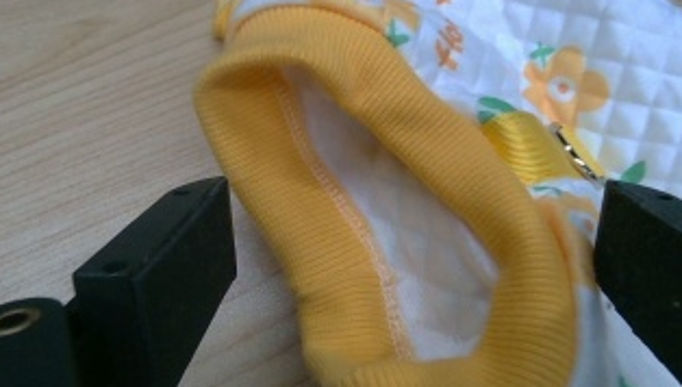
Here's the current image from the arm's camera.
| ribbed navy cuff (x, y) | Not visible. |
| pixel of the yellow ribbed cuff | (420, 244) |
